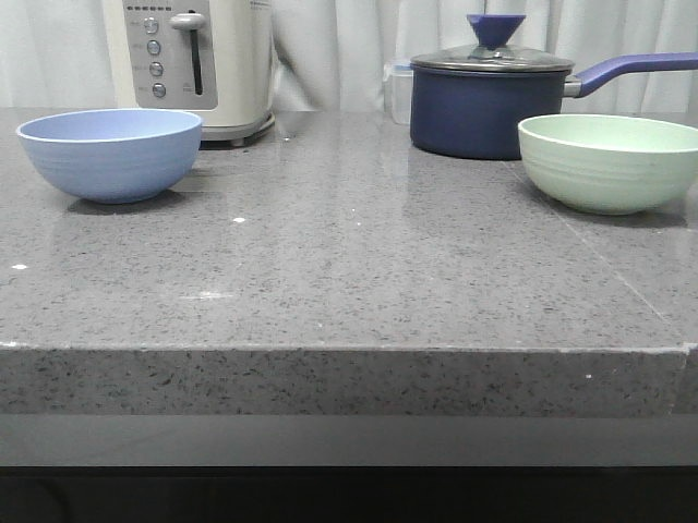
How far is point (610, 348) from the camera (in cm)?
24.4
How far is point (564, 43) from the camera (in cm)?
78.7
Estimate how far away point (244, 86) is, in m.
0.573
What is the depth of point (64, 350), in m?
0.244
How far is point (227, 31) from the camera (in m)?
0.539
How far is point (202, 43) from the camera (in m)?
0.537
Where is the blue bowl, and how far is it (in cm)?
(107, 156), 37.1 cm
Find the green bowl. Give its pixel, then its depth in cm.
(597, 163), 35.5 cm
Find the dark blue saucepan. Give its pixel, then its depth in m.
(459, 114), 0.533 m
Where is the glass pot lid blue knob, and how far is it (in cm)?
(495, 29), 55.1 cm
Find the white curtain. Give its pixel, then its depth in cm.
(327, 55), 83.7 cm
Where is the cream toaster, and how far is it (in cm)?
(208, 61), 54.3 cm
